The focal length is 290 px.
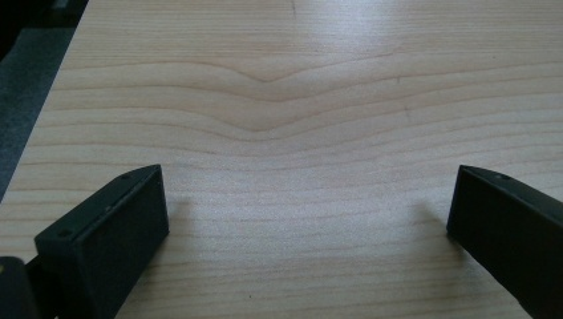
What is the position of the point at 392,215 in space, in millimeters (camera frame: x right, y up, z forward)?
(38, -19, 99)

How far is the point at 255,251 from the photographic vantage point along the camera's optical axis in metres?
0.094

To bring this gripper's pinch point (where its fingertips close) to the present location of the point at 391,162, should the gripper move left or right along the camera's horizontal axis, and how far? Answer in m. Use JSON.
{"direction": "right", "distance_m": 0.031}

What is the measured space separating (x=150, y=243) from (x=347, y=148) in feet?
0.243

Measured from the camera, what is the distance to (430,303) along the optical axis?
8.7cm

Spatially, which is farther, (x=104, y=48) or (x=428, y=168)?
(x=104, y=48)

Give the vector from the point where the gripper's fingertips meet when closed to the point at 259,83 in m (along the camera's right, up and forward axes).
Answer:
(-0.019, 0.040, 0.011)

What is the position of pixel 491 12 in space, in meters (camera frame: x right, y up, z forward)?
(0.106, 0.074, 0.144)

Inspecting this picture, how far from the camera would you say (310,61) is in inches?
5.10

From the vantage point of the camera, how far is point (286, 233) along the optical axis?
0.097m

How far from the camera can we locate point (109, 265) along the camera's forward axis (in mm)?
61

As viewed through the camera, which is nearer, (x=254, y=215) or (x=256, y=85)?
(x=254, y=215)

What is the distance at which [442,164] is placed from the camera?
0.108m

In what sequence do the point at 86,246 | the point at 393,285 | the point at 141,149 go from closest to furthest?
the point at 86,246, the point at 393,285, the point at 141,149

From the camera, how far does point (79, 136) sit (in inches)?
4.44

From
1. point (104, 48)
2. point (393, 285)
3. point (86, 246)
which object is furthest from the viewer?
point (104, 48)

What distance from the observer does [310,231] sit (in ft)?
0.318

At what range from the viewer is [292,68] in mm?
128

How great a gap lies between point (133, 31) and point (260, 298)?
13.3 cm

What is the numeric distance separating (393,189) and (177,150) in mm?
82

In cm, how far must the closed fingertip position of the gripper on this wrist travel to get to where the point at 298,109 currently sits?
2.8

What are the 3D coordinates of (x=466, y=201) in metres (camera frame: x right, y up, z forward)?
(0.050, -0.011, 0.078)

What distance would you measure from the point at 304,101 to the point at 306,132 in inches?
0.58

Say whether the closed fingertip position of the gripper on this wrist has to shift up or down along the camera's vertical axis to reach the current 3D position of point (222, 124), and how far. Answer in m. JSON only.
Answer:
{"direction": "up", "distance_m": 0.022}

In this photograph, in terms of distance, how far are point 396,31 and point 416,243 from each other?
0.329ft
